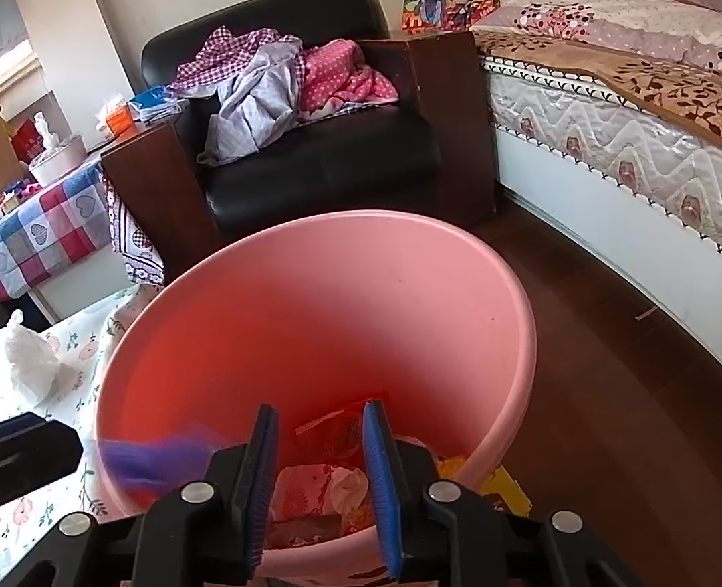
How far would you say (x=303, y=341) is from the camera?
31.8 centimetres

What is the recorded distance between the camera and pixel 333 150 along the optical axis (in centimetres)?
91.5

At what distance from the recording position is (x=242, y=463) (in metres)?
0.089

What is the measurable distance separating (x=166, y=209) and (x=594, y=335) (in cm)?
97.3

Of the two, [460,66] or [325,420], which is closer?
[325,420]

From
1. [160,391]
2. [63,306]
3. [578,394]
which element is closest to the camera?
[160,391]

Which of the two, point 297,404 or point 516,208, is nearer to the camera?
point 297,404

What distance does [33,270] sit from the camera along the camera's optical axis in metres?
0.816

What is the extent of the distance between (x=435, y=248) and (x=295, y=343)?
0.450 feet

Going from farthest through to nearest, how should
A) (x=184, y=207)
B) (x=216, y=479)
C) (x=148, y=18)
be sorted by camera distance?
(x=148, y=18)
(x=184, y=207)
(x=216, y=479)

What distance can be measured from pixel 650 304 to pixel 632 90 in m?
0.489

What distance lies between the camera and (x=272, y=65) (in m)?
0.949

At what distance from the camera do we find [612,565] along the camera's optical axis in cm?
5.4

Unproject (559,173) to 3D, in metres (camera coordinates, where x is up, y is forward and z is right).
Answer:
(0.275, 0.844, 0.460)

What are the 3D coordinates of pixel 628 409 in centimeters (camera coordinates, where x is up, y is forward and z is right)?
(-20.7, 62.8, 50.3)

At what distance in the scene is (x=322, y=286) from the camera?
296mm

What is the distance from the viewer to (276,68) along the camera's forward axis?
36.56 inches

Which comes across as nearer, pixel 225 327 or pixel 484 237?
pixel 225 327

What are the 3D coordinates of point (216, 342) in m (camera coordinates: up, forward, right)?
(-0.034, 0.276, -0.101)

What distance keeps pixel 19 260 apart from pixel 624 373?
1416 millimetres

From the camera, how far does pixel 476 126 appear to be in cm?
96.9

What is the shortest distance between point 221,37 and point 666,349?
4.850 feet

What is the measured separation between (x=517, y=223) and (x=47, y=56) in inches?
66.62
